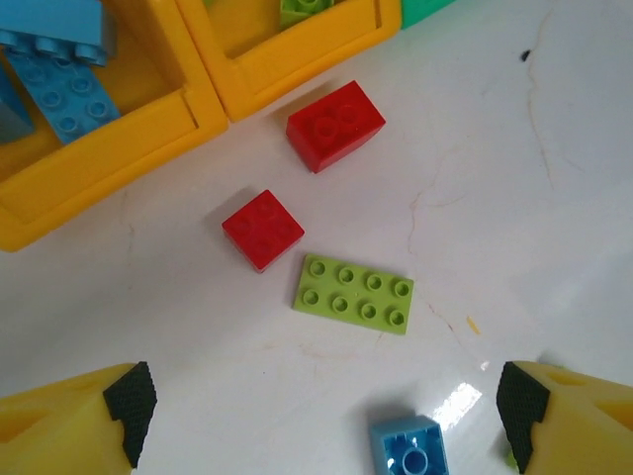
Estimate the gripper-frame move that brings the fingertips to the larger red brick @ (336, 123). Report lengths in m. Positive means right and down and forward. (+0.008, -0.034, +0.158)
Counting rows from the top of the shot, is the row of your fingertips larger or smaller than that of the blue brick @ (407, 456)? smaller
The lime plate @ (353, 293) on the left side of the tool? no
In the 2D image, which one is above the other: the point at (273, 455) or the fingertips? the fingertips
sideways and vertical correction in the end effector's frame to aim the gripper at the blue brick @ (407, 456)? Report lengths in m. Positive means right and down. (+0.043, +0.110)
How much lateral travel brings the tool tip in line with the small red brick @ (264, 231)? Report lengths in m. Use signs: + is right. -0.030
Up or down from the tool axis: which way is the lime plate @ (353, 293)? down
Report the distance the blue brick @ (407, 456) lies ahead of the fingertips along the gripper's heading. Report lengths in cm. 5.7
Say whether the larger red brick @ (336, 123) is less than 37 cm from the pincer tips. yes
